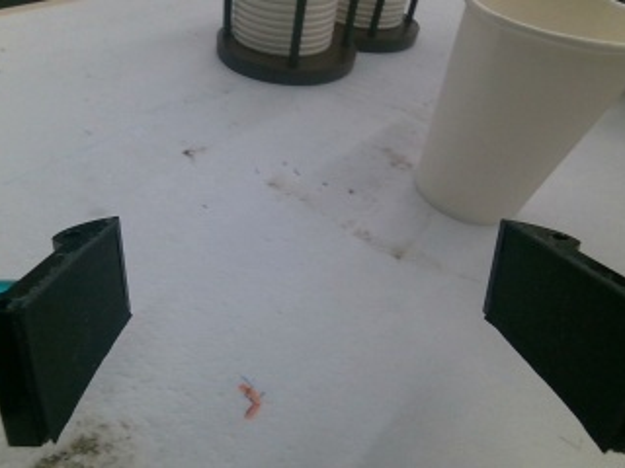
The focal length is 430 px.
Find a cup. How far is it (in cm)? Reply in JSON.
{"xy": [526, 108], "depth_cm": 16.2}
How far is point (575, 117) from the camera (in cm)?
16.1
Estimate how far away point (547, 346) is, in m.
0.081
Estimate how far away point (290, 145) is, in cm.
24.2
